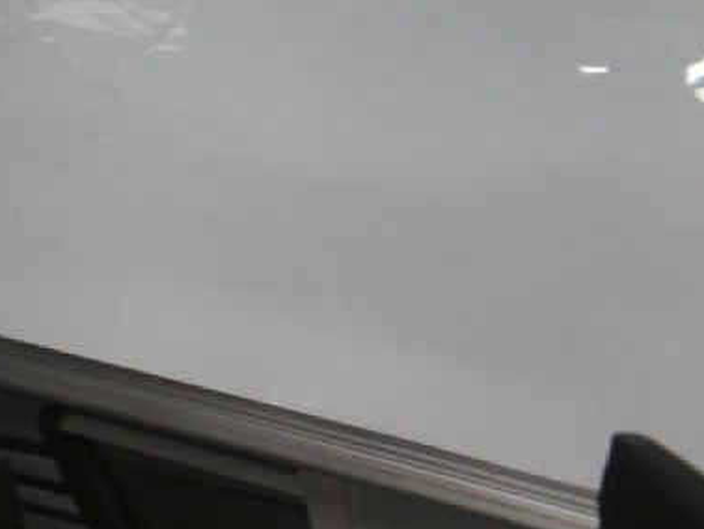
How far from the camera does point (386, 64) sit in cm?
28.0

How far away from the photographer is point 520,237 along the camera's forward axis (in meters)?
0.280

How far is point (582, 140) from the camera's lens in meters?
0.269

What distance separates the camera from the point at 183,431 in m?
0.330

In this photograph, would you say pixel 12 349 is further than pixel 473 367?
Yes

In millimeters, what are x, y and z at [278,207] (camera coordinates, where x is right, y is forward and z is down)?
(-25, 302, -19)

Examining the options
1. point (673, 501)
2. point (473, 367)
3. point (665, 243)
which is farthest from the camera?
point (473, 367)

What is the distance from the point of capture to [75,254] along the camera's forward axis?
0.331m

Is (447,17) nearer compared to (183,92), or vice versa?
(447,17)

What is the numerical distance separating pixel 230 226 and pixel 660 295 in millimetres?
139

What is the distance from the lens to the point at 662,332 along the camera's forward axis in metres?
0.275

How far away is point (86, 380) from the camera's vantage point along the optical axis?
1.114ft

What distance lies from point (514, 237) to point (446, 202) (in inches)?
0.93

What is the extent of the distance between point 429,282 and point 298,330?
0.162 ft

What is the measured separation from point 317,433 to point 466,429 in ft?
0.171

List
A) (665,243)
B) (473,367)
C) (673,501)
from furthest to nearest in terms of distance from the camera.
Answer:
(473,367), (665,243), (673,501)

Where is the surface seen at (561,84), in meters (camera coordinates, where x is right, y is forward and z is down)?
(0.060, 0.267, -0.052)

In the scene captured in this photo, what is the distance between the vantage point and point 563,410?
28.9 cm

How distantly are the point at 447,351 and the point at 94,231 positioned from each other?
0.439 ft

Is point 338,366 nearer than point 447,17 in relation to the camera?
No

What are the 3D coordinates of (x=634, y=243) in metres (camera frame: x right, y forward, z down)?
(0.082, 0.271, -0.006)

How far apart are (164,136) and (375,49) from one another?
0.080 meters

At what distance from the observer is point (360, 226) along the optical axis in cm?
29.5
